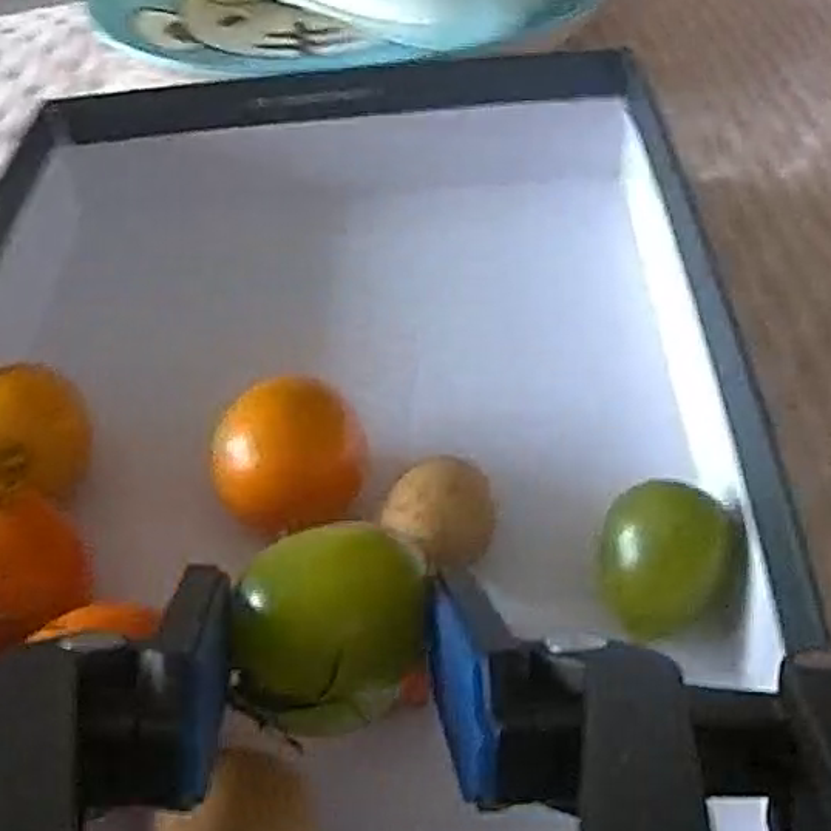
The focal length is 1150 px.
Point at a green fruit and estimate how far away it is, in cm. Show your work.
Location: (668, 552)
Endpoints: (601, 593), (731, 509)
Size in pixels = √((731 − 601)² + (593 − 509)²) = 155 px
Physical size ≈ 2.9 cm
Distance from the camera = focal length × physical size ÷ size in pixels = 1150 × 2.9 ÷ 155 = 21.5 cm
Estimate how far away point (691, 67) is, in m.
0.383
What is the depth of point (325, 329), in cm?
29.2
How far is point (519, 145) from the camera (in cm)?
32.5
